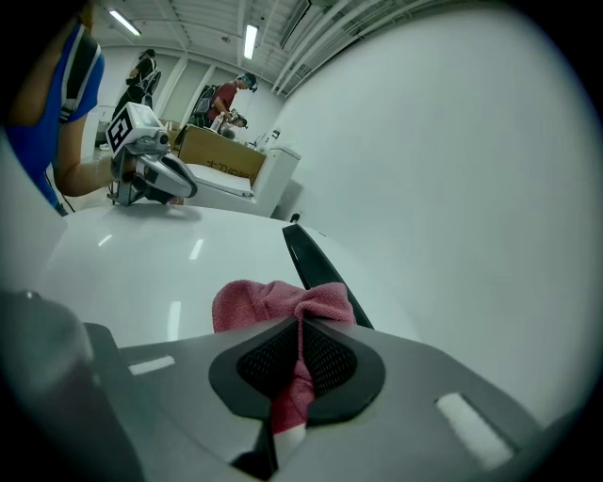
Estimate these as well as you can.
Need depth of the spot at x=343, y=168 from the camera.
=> Maybe 56.4 cm.
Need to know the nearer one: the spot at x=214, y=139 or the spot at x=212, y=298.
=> The spot at x=212, y=298 is in front.
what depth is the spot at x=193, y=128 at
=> Depth: 68.1 cm.
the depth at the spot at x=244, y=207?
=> I'd say 73.9 cm.
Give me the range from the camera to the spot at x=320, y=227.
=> Roughly 59.1 cm.
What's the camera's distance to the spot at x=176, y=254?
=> Around 14.3 cm.
